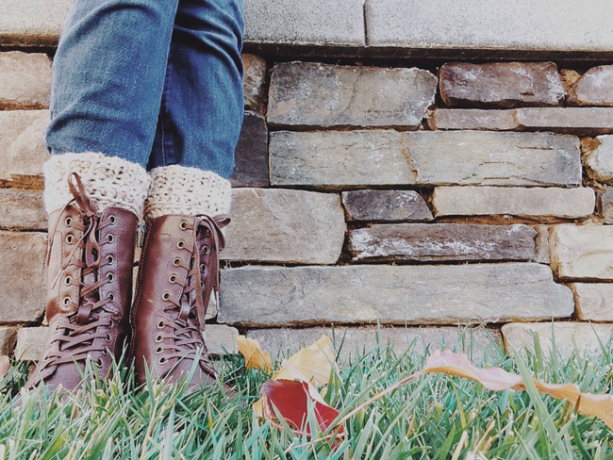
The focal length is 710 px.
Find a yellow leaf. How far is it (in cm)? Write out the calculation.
Pixel: (310, 364)
Endpoints: (273, 379), (334, 353)
Apparent span = √((334 − 273)² + (379 − 353)²) = 66 px
Physical span ≈ 7.2 cm
Distance = focal length × physical span ÷ apparent span = 710 × 7.2 ÷ 66 = 77.5 cm
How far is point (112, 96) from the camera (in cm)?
78.9
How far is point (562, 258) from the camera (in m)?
1.142
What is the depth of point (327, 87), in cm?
115.5
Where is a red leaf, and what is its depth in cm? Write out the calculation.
Pixel: (296, 403)
Endpoints: (261, 390), (334, 418)
Apparent span = √((334 − 261)² + (418 − 390)²) = 78 px
Physical span ≈ 7.0 cm
Distance = focal length × physical span ÷ apparent span = 710 × 7.0 ÷ 78 = 63.7 cm
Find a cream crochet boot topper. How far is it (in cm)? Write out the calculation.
Pixel: (96, 181)
Endpoints: (44, 176), (148, 187)
Apparent span = √((148 − 44)² + (187 − 176)²) = 105 px
Physical span ≈ 11.9 cm
Distance = focal length × physical span ÷ apparent span = 710 × 11.9 ÷ 105 = 80.5 cm
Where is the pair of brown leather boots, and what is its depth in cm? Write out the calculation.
Pixel: (107, 292)
Endpoints: (32, 386), (200, 215)
Apparent span = √((200 − 32)² + (386 − 215)²) = 240 px
Physical span ≈ 27.6 cm
Distance = focal length × physical span ÷ apparent span = 710 × 27.6 ÷ 240 = 81.7 cm
